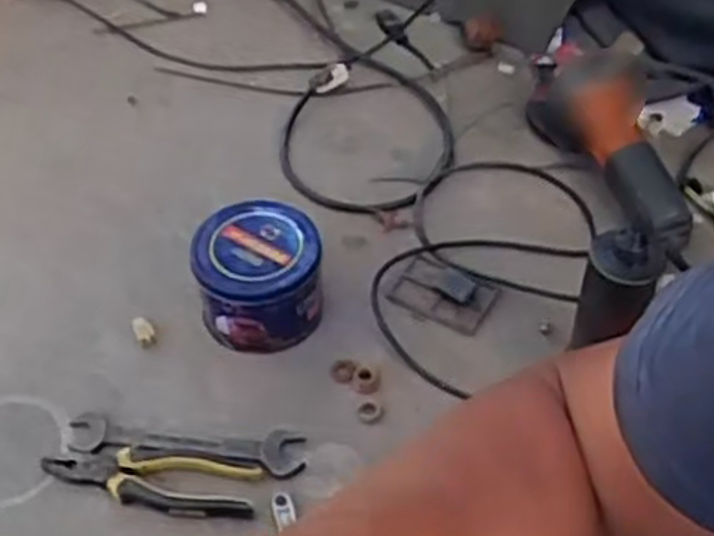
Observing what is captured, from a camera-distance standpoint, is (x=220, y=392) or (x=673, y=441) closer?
(x=673, y=441)

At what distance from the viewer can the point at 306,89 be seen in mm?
1095

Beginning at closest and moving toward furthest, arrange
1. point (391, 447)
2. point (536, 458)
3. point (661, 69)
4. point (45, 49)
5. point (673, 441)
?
point (673, 441) → point (536, 458) → point (391, 447) → point (661, 69) → point (45, 49)

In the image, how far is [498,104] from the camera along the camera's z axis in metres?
1.08

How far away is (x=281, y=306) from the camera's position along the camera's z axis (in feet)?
2.92

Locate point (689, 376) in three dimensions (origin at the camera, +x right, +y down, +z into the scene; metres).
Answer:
(0.114, 0.037, 0.334)

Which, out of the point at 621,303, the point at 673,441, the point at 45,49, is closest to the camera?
the point at 673,441

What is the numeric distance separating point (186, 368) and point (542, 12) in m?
0.59

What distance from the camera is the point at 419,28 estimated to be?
110.8 centimetres

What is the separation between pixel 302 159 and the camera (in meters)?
1.05

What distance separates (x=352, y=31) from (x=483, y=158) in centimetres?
23.4

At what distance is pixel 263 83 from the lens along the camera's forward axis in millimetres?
1112

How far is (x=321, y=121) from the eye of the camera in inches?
42.55

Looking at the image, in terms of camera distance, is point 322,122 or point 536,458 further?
point 322,122

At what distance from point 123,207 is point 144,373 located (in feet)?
0.69

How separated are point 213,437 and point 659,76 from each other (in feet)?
1.96

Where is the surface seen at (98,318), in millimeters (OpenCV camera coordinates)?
(-253, 49, 955)

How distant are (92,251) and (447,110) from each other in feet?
1.35

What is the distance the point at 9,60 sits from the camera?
3.732 feet

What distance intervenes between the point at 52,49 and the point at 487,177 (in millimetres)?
541

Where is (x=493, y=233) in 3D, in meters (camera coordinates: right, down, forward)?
(0.138, -0.034, 0.977)

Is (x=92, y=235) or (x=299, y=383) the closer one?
(x=299, y=383)

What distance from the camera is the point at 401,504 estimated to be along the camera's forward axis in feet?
1.05
